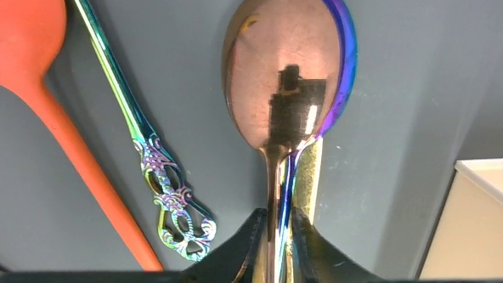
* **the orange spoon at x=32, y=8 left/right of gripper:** left
